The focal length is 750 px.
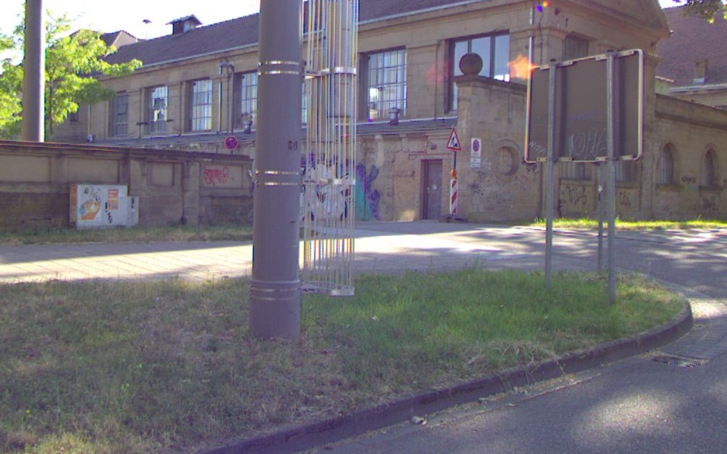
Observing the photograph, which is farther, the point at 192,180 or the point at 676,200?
the point at 676,200

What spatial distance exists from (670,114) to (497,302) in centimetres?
3018

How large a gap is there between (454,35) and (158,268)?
75.0ft

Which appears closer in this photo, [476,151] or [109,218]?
[109,218]

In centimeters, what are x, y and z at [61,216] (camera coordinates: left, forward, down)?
(586, 1390, -19)

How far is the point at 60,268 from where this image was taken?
9.20m

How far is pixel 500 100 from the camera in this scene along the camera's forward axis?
83.5 ft

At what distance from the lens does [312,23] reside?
6737mm

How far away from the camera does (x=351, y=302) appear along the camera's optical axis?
25.6 ft

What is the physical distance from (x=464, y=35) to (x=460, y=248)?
17.3m

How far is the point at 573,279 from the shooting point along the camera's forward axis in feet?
34.1

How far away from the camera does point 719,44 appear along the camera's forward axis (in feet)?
182

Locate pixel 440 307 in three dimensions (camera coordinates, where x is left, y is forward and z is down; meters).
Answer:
(-0.75, 7.84, 0.78)

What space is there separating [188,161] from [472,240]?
6.23 m

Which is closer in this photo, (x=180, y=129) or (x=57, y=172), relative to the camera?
(x=57, y=172)

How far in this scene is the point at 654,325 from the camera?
26.7ft

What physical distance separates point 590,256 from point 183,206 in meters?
8.22

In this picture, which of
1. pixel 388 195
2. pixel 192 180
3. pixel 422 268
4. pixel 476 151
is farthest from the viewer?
pixel 388 195

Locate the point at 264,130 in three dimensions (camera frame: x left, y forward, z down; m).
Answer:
(0.84, 6.32, -0.80)

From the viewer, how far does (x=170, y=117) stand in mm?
42669

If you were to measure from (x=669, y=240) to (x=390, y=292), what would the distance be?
12669mm

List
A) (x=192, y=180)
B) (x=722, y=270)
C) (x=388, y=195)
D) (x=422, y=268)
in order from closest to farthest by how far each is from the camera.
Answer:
(x=422, y=268) < (x=722, y=270) < (x=192, y=180) < (x=388, y=195)

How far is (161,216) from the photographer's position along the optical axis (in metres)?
15.7
